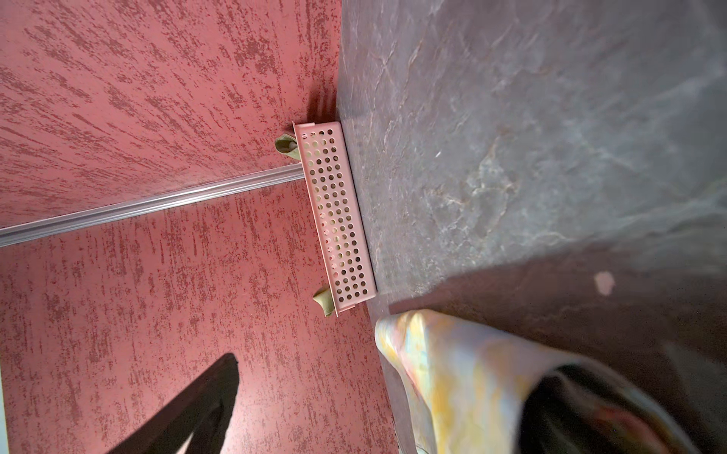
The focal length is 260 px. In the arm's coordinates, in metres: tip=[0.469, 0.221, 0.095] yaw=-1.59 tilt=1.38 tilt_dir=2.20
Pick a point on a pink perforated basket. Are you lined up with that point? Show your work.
Pink perforated basket: pixel (324, 156)
Spot straight below the gripper: (541, 311)
Gap right in the picture ≈ -0.307 m
Gap up in the picture ≈ -0.250 m (as if seen from straight overhead; perspective puts the point's pixel above the landing spot)
Picture right, in the arm's axes = (cos(yaw), sin(yaw)) = (cos(-1.59), sin(-1.59)) = (-0.019, -1.000)
Picture up, in the arm's axes = (-sin(yaw), cos(yaw)) = (1.000, -0.019)
Move = gap right × picture right + gap up × picture up = -0.307 × (-0.019, -1.000) + (-0.250) × (1.000, -0.019) = (-0.244, 0.312) m
Goal = tip + move = (0.469, 0.221) + (-0.244, 0.312) = (0.225, 0.533) m
Length of the move = √((-0.244)² + 0.312²) = 0.396 m
Lined up (within 0.02 m)? 0.396 ≥ 0.02, so no
